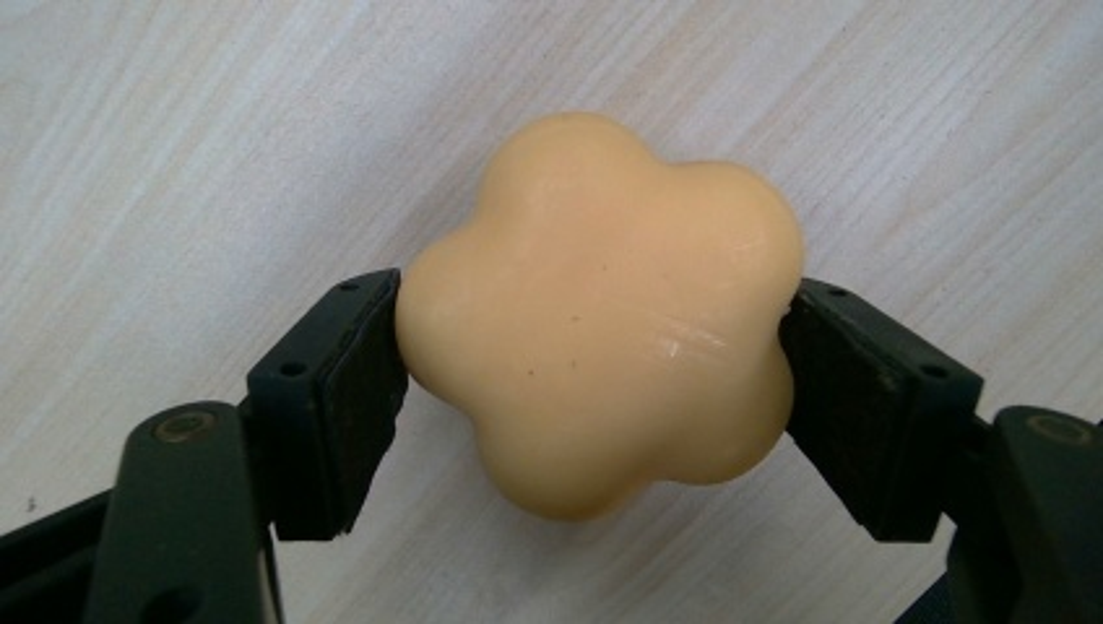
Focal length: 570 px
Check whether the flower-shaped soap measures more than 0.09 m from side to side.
No.
